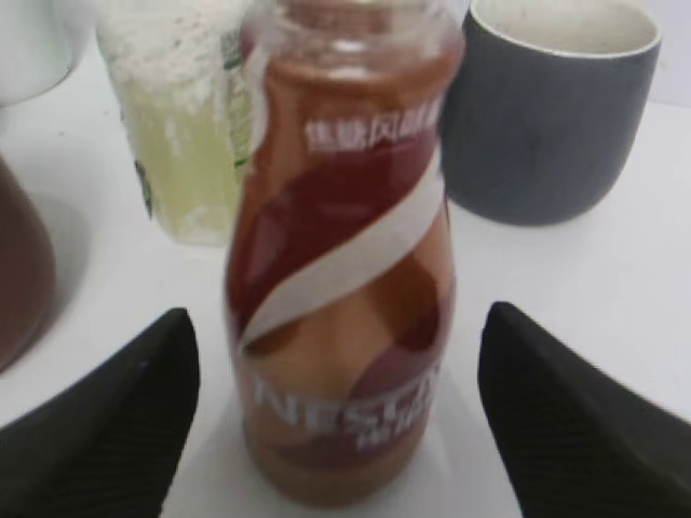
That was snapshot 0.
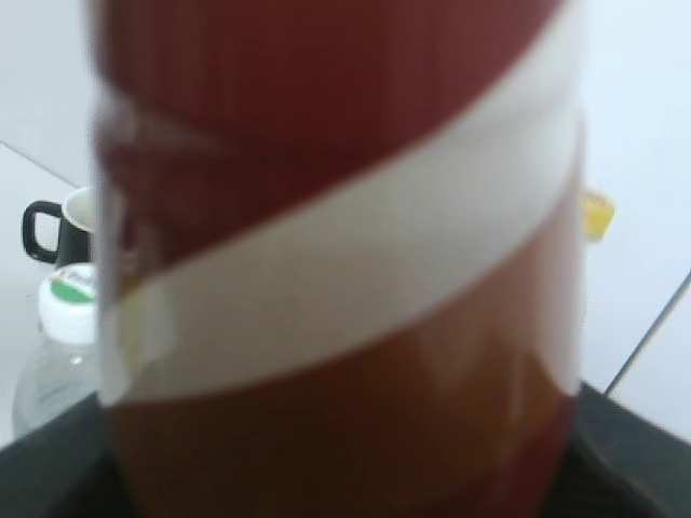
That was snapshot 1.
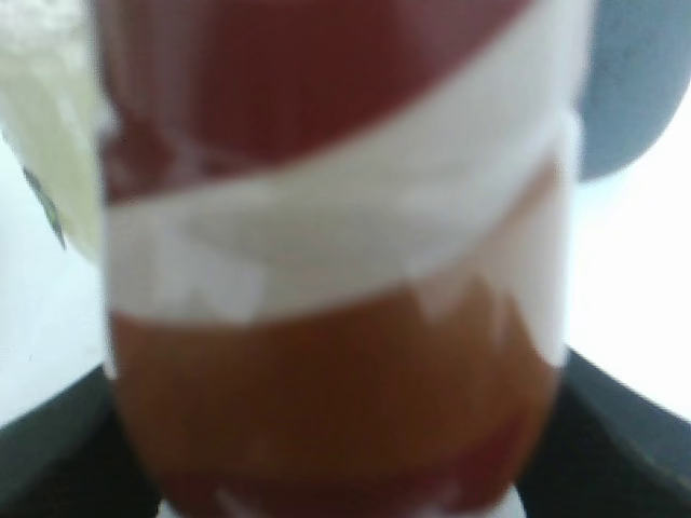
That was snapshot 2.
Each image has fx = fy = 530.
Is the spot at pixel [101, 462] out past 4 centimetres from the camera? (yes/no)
yes
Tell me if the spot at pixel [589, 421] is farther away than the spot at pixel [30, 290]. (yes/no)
no
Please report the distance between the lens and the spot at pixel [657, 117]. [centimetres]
17.2 centimetres
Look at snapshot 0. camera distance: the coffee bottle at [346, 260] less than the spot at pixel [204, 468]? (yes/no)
yes
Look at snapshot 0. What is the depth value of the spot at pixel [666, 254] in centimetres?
23.2 centimetres
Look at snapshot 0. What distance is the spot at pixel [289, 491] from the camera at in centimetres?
14.7 centimetres
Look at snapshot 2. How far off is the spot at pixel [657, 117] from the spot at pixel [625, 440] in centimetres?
13.7 centimetres
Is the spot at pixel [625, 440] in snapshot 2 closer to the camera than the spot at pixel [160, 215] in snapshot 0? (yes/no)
yes
